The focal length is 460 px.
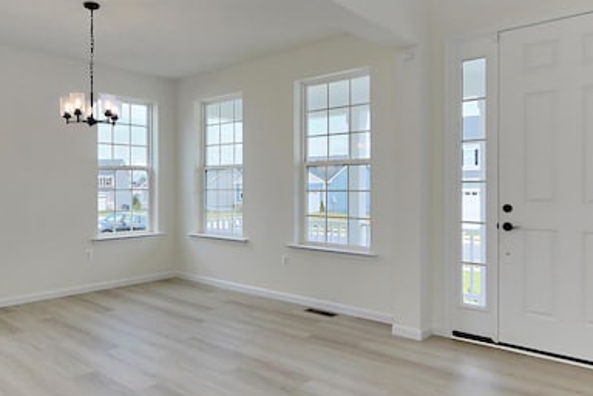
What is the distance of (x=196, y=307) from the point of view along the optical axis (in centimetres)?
482

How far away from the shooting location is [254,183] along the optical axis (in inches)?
217

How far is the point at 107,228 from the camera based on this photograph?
5680 millimetres

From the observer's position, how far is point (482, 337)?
3909mm

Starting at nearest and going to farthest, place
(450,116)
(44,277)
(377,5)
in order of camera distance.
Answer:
1. (377,5)
2. (450,116)
3. (44,277)

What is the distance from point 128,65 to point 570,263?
4.96m

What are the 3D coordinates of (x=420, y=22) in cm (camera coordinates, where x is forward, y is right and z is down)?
(393, 100, -145)

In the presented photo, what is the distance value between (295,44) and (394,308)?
2.83 metres

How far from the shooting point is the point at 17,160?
4.74m

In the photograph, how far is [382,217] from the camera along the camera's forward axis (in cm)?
451

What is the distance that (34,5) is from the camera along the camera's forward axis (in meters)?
3.58

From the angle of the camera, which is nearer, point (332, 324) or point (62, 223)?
point (332, 324)

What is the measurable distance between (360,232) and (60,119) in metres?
3.62

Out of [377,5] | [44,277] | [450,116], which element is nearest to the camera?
[377,5]

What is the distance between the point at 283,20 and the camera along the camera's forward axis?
4202mm

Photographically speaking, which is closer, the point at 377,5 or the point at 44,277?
the point at 377,5

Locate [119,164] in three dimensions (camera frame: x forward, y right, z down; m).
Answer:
(5.80, -2.32, -0.44)

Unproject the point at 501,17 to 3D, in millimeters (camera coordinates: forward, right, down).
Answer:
(3751, 1553, -1393)

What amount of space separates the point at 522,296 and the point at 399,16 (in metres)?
2.32

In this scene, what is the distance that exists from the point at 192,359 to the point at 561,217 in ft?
9.37

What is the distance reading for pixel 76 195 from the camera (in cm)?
527

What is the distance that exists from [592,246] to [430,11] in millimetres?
2190
